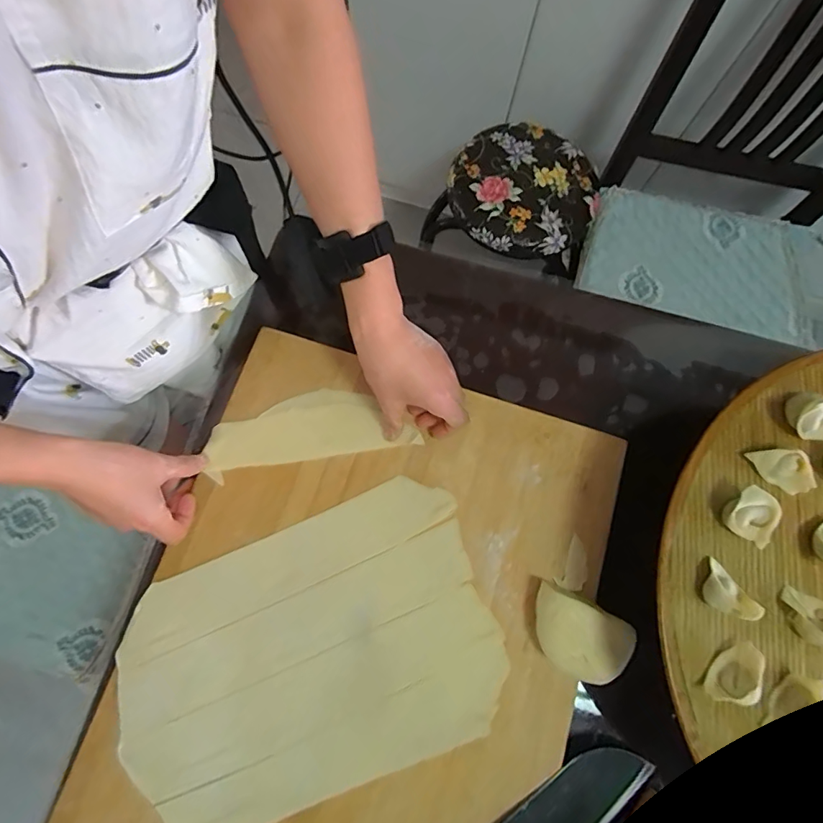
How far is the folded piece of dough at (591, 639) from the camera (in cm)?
41.7
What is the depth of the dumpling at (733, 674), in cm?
32.8
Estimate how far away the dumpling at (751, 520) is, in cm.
35.3
